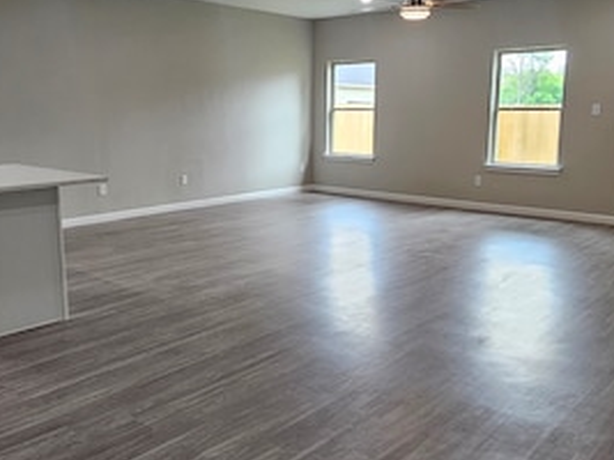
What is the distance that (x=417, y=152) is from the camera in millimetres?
8637

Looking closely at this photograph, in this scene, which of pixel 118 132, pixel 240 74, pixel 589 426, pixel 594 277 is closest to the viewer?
pixel 589 426

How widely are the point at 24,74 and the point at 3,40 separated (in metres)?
0.38

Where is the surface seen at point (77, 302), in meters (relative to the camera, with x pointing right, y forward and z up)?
(-1.58, 4.14, -0.49)

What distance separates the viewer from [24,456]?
232 cm

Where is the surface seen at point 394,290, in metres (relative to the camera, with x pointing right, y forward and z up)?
(0.61, 4.46, -0.43)

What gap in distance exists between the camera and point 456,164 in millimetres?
8289

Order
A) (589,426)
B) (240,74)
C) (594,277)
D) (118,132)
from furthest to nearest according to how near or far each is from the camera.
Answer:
(240,74) > (118,132) > (594,277) > (589,426)

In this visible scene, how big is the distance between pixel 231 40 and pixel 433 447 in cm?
697

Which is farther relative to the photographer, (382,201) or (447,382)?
(382,201)

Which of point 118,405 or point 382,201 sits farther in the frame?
point 382,201

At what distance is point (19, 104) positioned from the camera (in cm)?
622

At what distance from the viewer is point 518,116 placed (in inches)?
306

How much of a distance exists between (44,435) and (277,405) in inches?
38.2

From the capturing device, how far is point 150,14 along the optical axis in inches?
287

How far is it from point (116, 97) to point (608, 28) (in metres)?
5.60

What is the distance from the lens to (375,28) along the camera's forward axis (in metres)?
8.80

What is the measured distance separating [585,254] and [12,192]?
15.6 feet

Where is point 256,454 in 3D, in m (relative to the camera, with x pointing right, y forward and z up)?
(-0.20, 2.37, -0.85)

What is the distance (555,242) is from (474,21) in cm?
323

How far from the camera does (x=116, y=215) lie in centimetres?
725

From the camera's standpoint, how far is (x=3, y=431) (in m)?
2.49

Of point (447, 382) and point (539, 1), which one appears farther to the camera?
point (539, 1)
